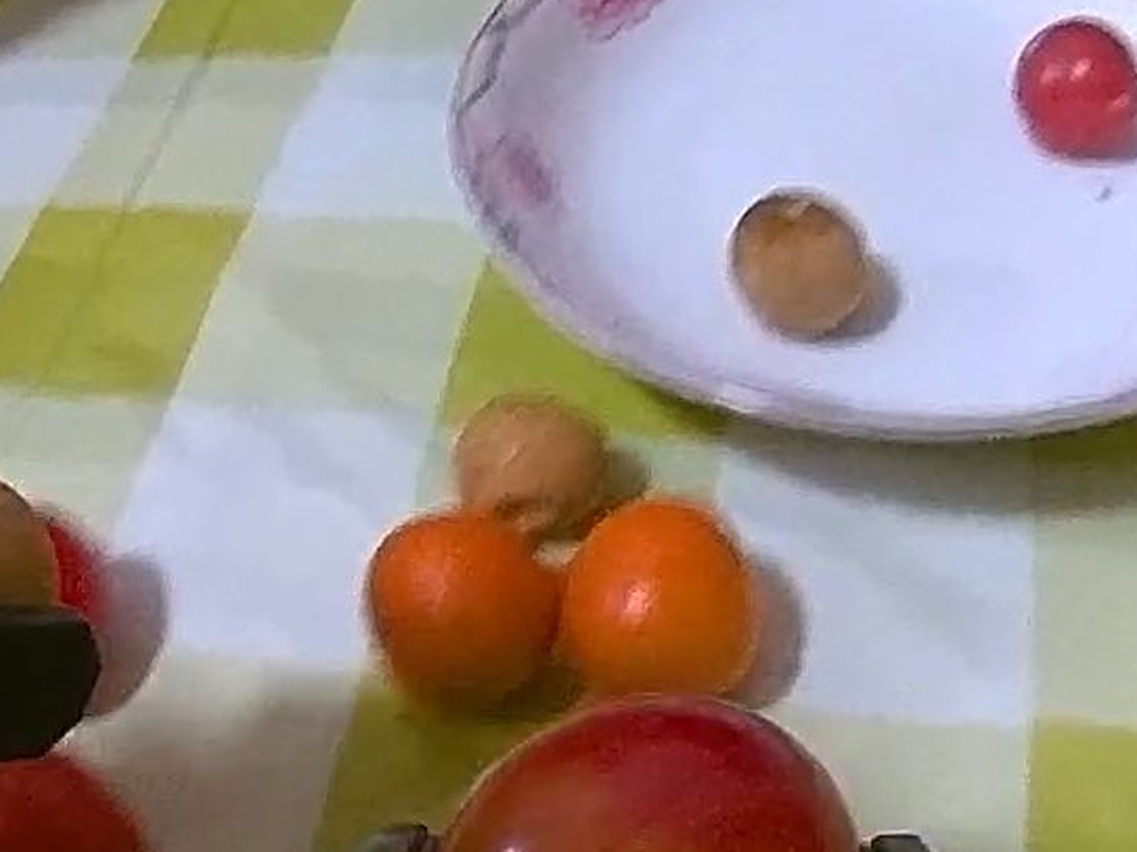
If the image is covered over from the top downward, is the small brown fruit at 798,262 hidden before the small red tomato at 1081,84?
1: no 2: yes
1
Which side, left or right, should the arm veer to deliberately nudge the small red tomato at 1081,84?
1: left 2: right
2
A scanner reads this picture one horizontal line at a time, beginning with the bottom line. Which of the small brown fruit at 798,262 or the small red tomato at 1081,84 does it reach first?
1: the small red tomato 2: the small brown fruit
2
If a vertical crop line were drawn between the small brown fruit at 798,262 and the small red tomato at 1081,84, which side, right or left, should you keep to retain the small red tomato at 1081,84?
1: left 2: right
2
